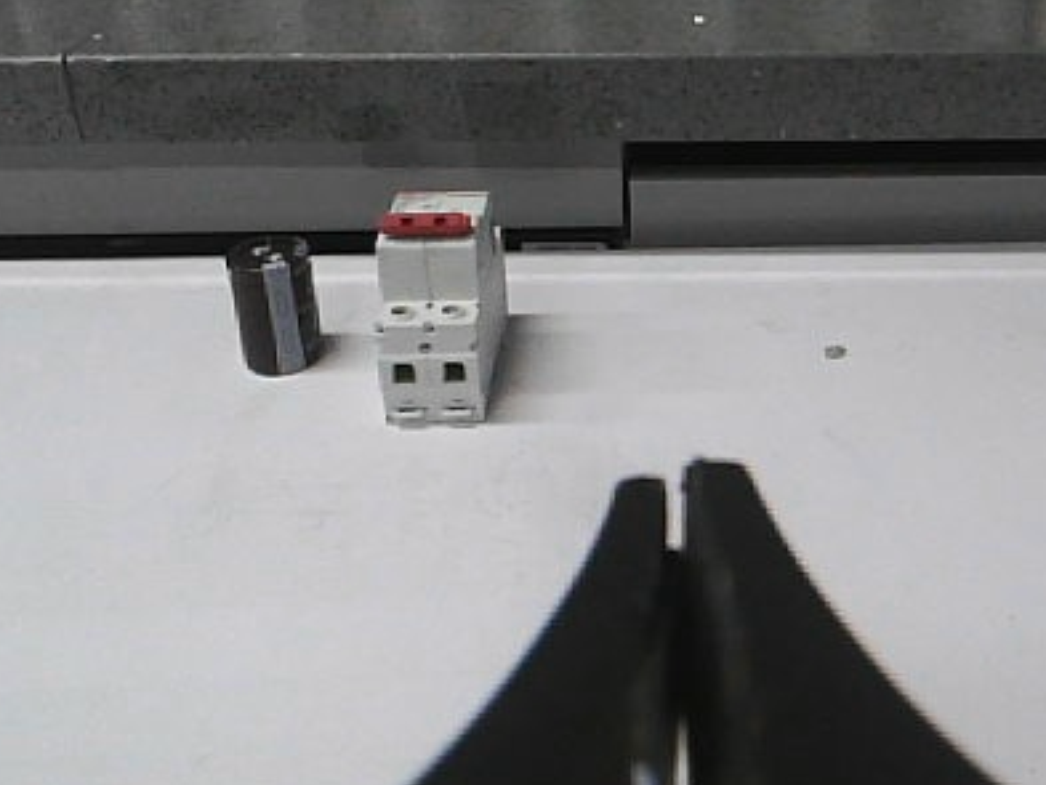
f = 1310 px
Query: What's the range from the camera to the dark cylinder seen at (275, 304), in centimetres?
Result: 48 centimetres.
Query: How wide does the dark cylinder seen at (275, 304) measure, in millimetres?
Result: 29 millimetres.
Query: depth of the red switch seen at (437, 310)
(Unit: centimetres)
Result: 44 centimetres.
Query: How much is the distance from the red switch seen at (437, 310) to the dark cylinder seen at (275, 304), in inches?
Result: 3 inches.
